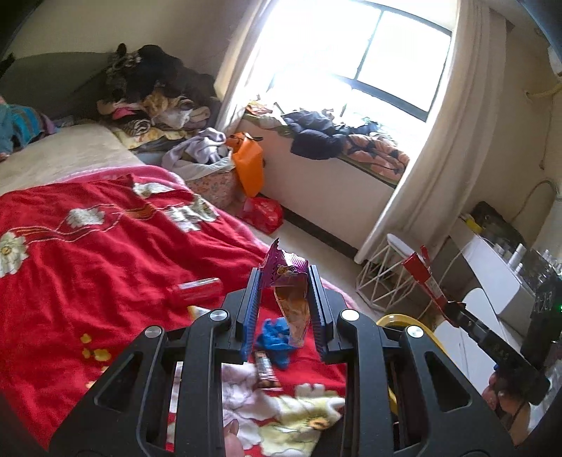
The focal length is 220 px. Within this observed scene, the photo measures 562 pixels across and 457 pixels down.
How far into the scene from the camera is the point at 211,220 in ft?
1.71

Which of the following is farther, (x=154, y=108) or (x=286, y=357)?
(x=154, y=108)

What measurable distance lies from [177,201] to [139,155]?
3.698 feet

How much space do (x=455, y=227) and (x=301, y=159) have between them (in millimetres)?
1254

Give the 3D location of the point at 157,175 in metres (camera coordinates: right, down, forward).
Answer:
(-0.410, -0.162, 0.626)

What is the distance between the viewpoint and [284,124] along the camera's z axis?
163.9 cm

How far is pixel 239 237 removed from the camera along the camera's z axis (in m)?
0.49

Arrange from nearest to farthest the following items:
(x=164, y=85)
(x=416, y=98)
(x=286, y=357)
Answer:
(x=286, y=357), (x=164, y=85), (x=416, y=98)

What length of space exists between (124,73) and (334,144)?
1646mm

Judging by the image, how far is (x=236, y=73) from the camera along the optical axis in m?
1.47

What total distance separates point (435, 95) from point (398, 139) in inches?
36.89

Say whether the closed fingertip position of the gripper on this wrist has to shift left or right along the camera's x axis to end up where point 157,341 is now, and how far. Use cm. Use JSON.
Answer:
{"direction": "left", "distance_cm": 4.2}

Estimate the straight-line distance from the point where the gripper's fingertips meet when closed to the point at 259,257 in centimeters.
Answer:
30.1

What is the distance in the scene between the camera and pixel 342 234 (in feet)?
5.43

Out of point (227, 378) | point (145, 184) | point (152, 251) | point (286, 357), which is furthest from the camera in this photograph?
point (145, 184)

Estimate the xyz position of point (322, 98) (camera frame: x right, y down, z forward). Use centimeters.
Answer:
(44.3, -134.4, 201.8)

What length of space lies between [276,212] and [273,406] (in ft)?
4.91

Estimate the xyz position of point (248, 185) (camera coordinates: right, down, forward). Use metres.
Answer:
(-0.245, -0.293, 1.607)

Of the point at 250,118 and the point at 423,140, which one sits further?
the point at 250,118

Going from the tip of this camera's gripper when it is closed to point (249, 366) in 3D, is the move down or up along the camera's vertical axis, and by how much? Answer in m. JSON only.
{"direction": "down", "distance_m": 0.161}

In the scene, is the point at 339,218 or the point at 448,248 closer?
the point at 448,248

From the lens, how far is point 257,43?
133.3 centimetres

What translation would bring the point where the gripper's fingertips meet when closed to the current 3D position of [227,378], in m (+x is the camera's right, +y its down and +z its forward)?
(-0.070, 0.166, 0.093)

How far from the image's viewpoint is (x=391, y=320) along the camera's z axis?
0.41 m

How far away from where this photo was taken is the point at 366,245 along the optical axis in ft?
4.30

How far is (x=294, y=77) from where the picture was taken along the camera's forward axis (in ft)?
6.69

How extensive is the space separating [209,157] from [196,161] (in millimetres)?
97
